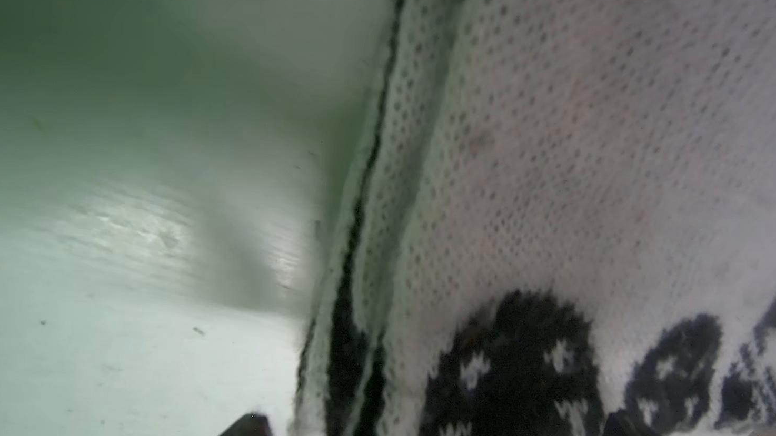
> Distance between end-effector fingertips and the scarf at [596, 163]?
Roughly 3 in
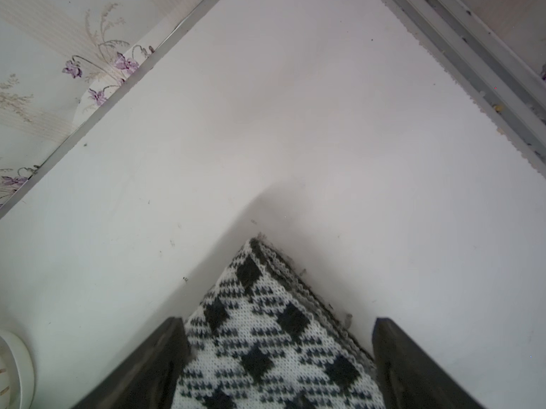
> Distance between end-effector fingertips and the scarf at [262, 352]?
Roughly 4 in
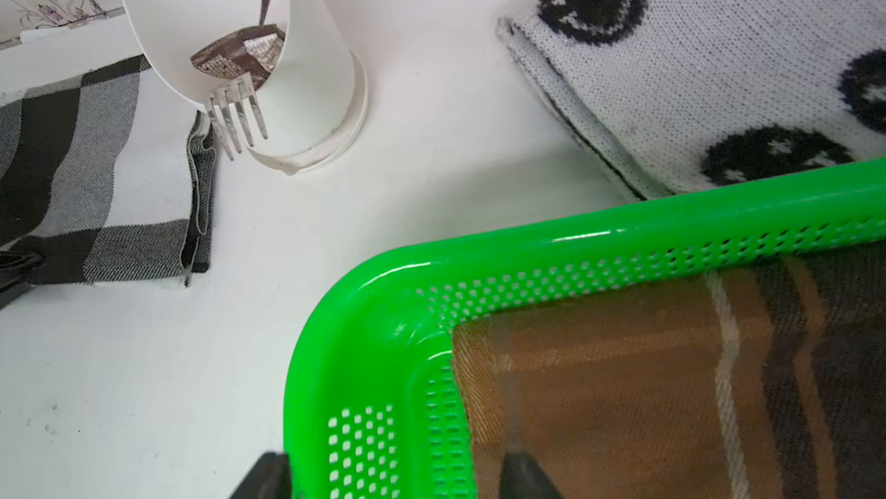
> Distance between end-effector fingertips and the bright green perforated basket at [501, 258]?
Roughly 5 in
